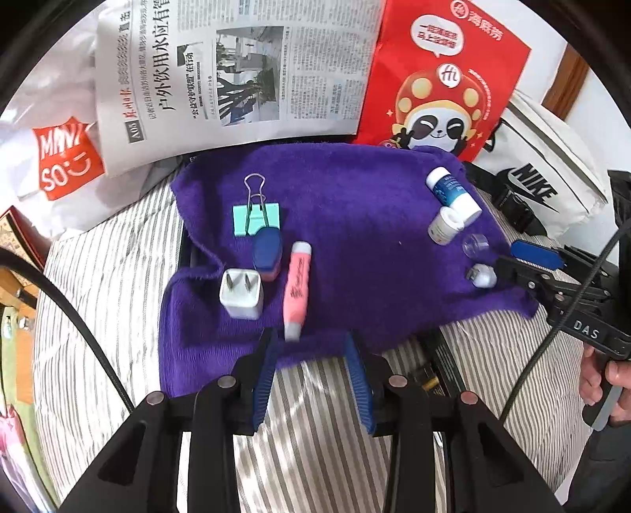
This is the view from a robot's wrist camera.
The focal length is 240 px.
> Judge whether the spot at pixel (511,276) lies more than 9.9 cm away from the camera. Yes or no?
Yes.
> How far away from the viewer does the spot at pixel (297,148) sit, in cm?
~24 cm.
> In three-dimensional space, how far apart are the spot at pixel (374,300) and the spot at pixel (511,276), in cm?
~12 cm.
> What distance separates the spot at pixel (147,333) from the camera, in cm?
~17 cm.
> Depth reading at the spot at pixel (287,71), in cm?
~17 cm.
